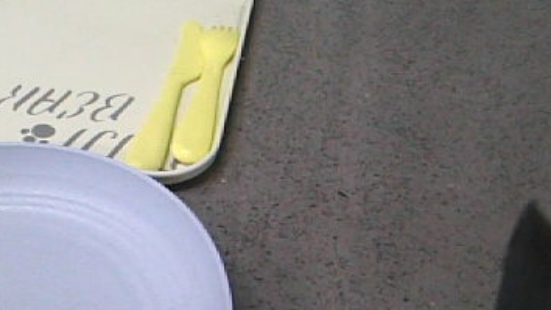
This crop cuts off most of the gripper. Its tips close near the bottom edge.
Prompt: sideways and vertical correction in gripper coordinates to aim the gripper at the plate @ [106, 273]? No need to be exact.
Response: left: 6 centimetres, down: 13 centimetres

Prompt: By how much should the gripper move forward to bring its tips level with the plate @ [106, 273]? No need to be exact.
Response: 21 centimetres

